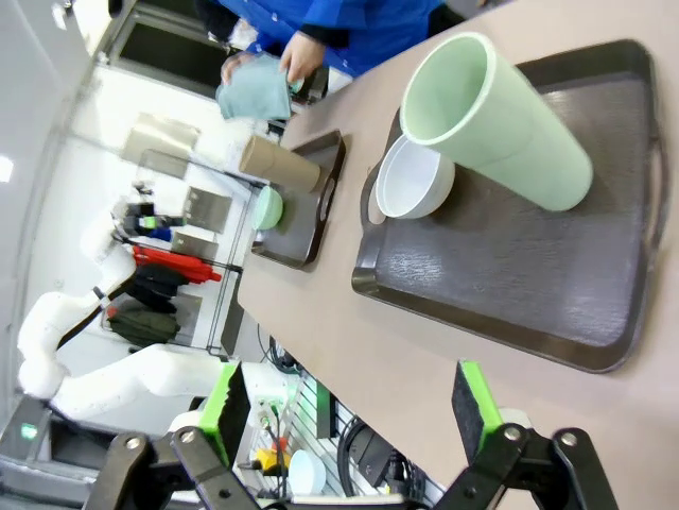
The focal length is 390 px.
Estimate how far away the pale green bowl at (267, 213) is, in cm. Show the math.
Actual span ≈ 9.7 cm
Opposite edges: (262, 229), (275, 190)
Span in the image = √((275 - 262)² + (229 - 190)²) = 41 px
Depth = focal length · actual span / span in the image = 390 · 9.7 / 41 = 92.3 cm
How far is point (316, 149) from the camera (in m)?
0.846
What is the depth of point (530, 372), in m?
0.300
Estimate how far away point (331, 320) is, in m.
0.619
